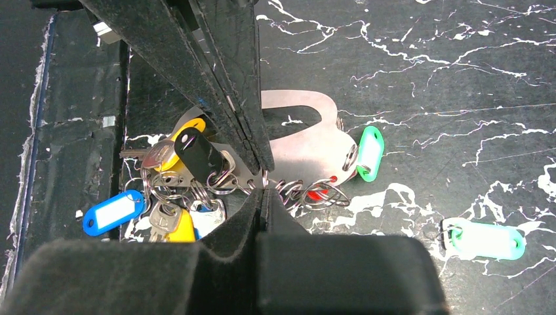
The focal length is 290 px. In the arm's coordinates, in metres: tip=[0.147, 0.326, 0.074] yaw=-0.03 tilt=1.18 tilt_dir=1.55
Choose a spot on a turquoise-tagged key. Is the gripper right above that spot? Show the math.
Turquoise-tagged key: pixel (371, 144)
Where the gripper would land: (268, 209)
Error right in the picture ≈ 0.076 m
Error up in the picture ≈ 0.045 m
Picture right, in the arm's axes = (cos(yaw), sin(yaw)) = (cos(-0.03), sin(-0.03)) = (1.000, -0.030)
Picture up, in the arm's axes = (-sin(yaw), cos(yaw)) = (0.030, 1.000)
Move = error right × picture right + error up × picture up = 0.076 × (1.000, -0.030) + 0.045 × (0.030, 1.000) = (0.077, 0.043) m
New position = tip + move = (0.147, 0.326) + (0.077, 0.043) = (0.224, 0.369) m
Length of the move = √(0.077² + 0.043²) = 0.088 m
Lined up (within 0.02 m)? 0.088 ≥ 0.02, so no
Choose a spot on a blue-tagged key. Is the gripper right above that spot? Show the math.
Blue-tagged key: pixel (120, 209)
Where the gripper would land: (268, 209)
Error right in the picture ≈ -0.106 m
Error up in the picture ≈ 0.000 m
Picture right, in the arm's axes = (cos(yaw), sin(yaw)) = (cos(-0.03), sin(-0.03)) = (1.000, -0.030)
Picture up, in the arm's axes = (-sin(yaw), cos(yaw)) = (0.030, 1.000)
Move = error right × picture right + error up × picture up = -0.106 × (1.000, -0.030) + 0.000 × (0.030, 1.000) = (-0.106, 0.003) m
New position = tip + move = (0.147, 0.326) + (-0.106, 0.003) = (0.041, 0.329) m
Length of the move = √((-0.106)² + 0.003²) = 0.106 m
Lined up (within 0.02 m)? 0.106 ≥ 0.02, so no
